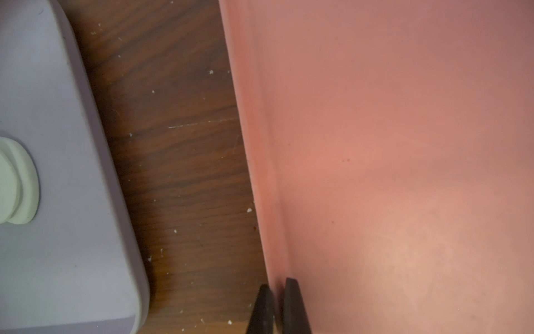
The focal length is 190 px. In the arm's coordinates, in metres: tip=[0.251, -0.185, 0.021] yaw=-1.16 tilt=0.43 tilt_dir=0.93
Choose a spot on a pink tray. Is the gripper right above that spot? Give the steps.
Pink tray: at (386, 95)
Where the gripper would land: (269, 270)
Gap right in the image ≈ 0.052 m
Gap up in the image ≈ 0.083 m
Image right, in the arm's axes = (cos(yaw), sin(yaw)) = (cos(-1.16), sin(-1.16)) = (0.399, -0.917)
Image up, in the arm's axes = (-sin(yaw), cos(yaw)) = (0.917, 0.399)
Move = gap right * image right + gap up * image up = 0.052 * (0.399, -0.917) + 0.083 * (0.917, 0.399) = (0.097, -0.015) m
Goal = tip + move = (0.251, -0.185) + (0.097, -0.015) = (0.348, -0.200) m
Distance to move = sqrt(0.097^2 + (-0.015)^2) = 0.098 m
Lined up (within 0.02 m)? 0.098 >= 0.02, so no
